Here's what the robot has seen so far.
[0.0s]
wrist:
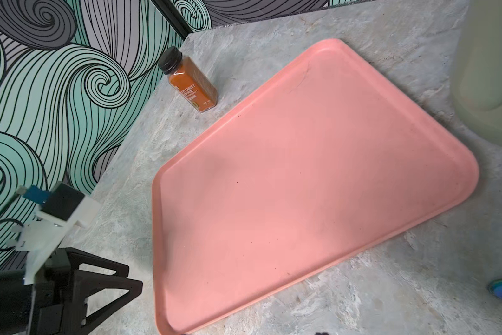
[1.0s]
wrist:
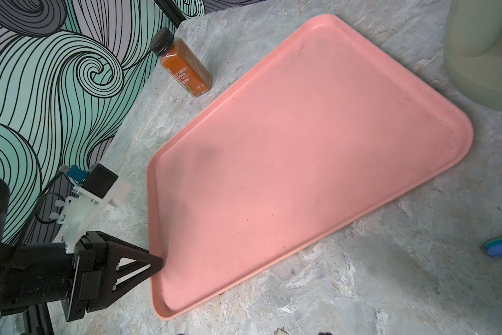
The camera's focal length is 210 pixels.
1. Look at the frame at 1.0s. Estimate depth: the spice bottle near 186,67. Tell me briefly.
The spice bottle near 186,67 appears at a camera distance of 369 mm.
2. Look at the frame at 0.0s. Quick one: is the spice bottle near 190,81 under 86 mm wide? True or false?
true
